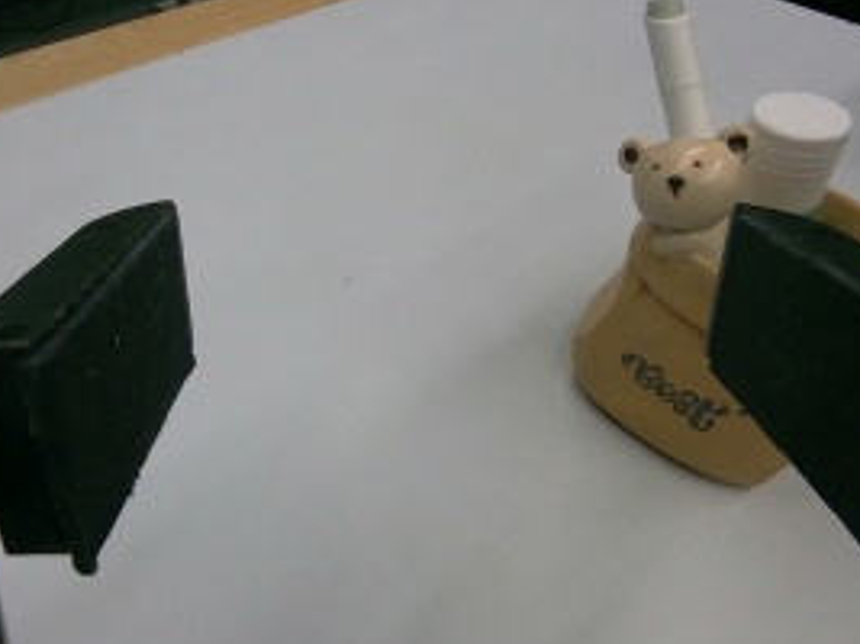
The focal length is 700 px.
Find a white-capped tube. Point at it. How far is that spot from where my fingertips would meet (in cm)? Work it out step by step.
Where the fingertips would meet: at (464, 289), depth ~ 11.2 cm
White-capped tube: at (797, 140), depth ~ 18.5 cm
Forward = object depth - fingertip depth = 18.5 - 11.2 = 7.3 cm
Right of the fingertips ~ 9.5 cm
Down from the fingertips ~ -3.9 cm
Total distance = sqrt(forward**2 + right**2 + down**2) = sqrt(7.3**2 + 9.5**2 + (-3.9)**2) = 12.6 cm
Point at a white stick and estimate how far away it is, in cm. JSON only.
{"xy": [684, 62], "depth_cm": 20.2}
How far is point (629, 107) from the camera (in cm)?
40.1
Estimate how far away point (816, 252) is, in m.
0.089
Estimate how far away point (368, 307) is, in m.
0.277
